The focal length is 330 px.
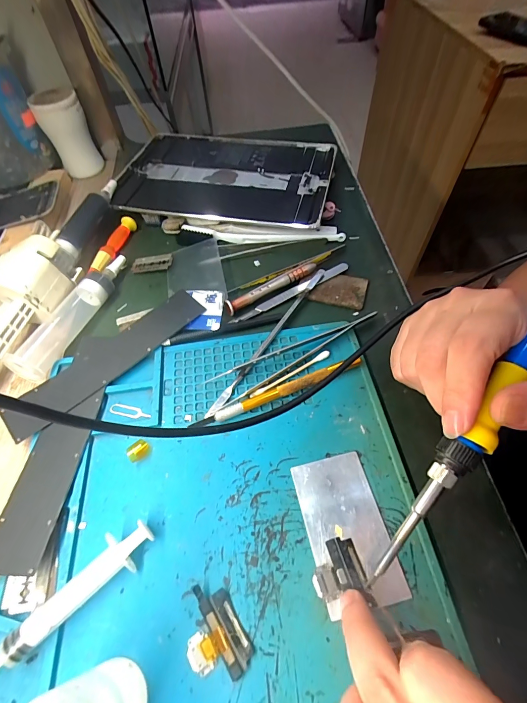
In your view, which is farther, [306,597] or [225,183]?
[225,183]

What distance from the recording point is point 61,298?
29.0cm

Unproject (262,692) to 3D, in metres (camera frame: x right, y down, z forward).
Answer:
(-0.001, 0.165, 0.158)

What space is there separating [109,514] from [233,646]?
0.337ft

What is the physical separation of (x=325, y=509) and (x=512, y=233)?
1.347 metres

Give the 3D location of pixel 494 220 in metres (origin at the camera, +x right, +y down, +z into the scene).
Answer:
(0.765, -0.431, 1.077)

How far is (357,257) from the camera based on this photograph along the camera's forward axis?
1.029 ft

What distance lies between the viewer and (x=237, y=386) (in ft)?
0.816

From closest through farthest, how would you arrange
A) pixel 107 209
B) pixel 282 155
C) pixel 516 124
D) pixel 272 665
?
pixel 272 665
pixel 107 209
pixel 282 155
pixel 516 124

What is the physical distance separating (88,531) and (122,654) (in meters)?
0.066

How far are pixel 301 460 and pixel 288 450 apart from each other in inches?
0.41

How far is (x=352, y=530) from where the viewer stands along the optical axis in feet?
0.631

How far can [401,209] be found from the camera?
2.683 ft

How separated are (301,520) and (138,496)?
10.6 centimetres

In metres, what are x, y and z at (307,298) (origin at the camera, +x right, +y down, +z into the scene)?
(0.040, -0.048, 0.292)

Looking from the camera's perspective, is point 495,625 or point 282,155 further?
point 282,155

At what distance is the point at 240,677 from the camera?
160mm

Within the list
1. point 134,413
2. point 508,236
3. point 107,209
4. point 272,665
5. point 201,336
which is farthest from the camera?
point 508,236

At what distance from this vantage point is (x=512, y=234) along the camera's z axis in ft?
3.734

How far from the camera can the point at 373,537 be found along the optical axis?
0.190 meters

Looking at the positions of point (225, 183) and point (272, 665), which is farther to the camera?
point (225, 183)

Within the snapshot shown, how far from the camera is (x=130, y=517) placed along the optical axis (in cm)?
20.4

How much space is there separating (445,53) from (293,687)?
2.629ft
